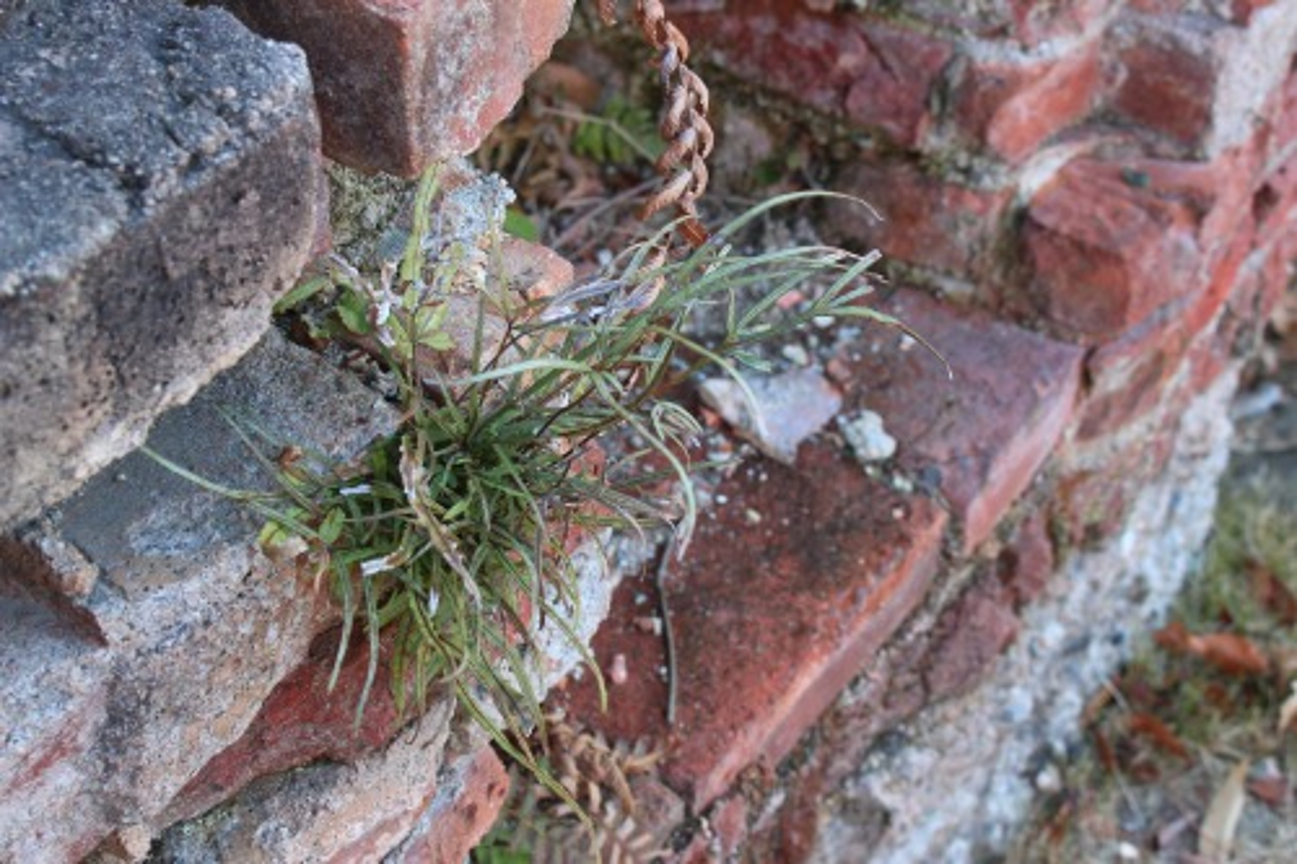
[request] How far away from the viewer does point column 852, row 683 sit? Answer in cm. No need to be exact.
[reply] 125 cm
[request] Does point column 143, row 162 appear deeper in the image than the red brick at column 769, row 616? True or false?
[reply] False
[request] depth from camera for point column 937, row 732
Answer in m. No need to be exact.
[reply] 1.31 m
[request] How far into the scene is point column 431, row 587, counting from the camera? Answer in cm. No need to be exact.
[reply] 91 cm
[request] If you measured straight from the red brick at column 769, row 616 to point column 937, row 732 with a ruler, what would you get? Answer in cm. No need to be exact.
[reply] 19 cm
